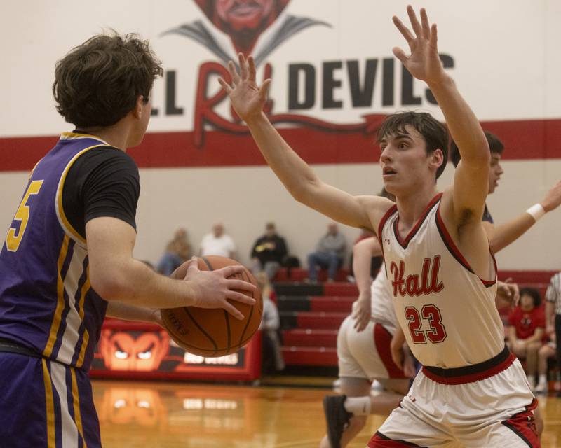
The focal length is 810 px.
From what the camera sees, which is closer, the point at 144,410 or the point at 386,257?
the point at 386,257

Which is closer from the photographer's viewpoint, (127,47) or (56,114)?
(127,47)

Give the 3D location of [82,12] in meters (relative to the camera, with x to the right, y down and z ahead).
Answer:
(-4.49, -4.81, 18.28)

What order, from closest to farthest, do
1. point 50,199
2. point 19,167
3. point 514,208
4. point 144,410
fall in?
1. point 50,199
2. point 144,410
3. point 514,208
4. point 19,167

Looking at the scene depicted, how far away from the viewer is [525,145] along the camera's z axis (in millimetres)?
15375

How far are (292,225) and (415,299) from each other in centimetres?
1334

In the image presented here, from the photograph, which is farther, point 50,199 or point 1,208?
point 1,208

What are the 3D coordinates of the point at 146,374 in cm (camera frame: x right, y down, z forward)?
(-197, 223, 1188)

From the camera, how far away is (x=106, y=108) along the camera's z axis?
2559 millimetres

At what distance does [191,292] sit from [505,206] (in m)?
13.7

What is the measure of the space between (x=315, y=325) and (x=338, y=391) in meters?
3.02

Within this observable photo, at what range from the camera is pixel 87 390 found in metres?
2.52

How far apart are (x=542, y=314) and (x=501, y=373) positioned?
8.83 m

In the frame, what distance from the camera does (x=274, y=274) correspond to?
1581 centimetres

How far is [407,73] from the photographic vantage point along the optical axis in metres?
15.9

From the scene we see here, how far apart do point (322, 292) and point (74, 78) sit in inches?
497

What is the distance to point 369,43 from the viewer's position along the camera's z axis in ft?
53.6

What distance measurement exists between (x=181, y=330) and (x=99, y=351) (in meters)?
9.85

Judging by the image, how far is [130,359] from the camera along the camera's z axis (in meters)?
12.0

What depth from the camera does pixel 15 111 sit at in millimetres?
18469

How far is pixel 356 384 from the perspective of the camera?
5.75 m

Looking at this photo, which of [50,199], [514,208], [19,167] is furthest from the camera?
[19,167]

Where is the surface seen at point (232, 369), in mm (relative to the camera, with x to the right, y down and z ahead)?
(-694, 2102, 11648)
